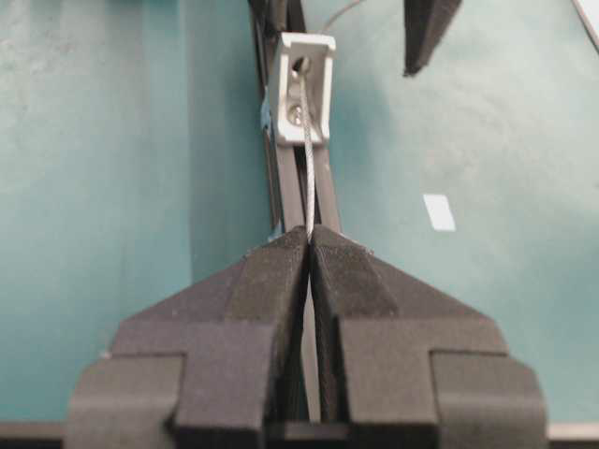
- What's the depth to the surface at x=152, y=25 (mm)? Digits only.
= 284
- Say the depth of the surface at x=271, y=20. Report lengths in mm. Digits only.
= 252
- How do the surface at x=567, y=218 and the surface at x=87, y=176 compare, which is closer to the camera?
= surface at x=87, y=176
- Tell me the distance between the camera and the surface at x=131, y=392. Report lengths in mm. Digits only.
= 72
- Depth reading at the surface at x=391, y=151 (mm)? Digits only.
= 273
- what depth is the surface at x=377, y=238 at
Report lengths in mm. Digits only.
= 245
